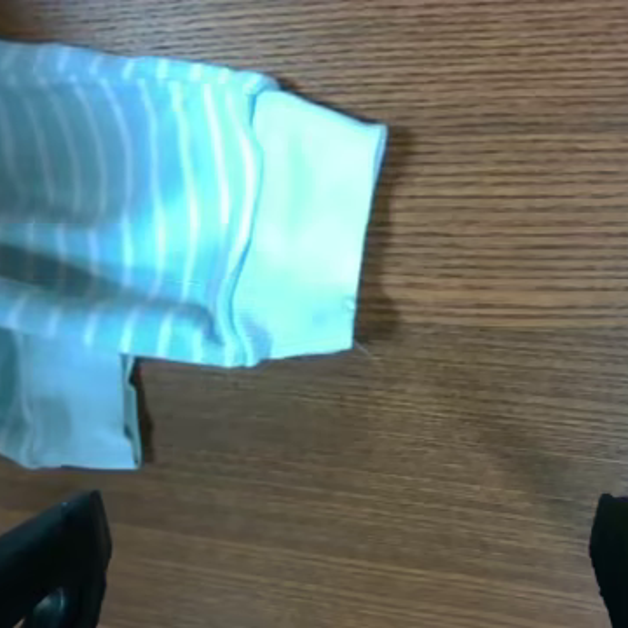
Operator: Could you tell me the width of the ribbed cuff?
Robot: approx. 1.2 in
Operator: Sanity check: how long is the ribbed cuff really?
Robot: approx. 2.7 in
Operator: How far back from the lens is the pale-blue garment?
Robot: approx. 6.7 in
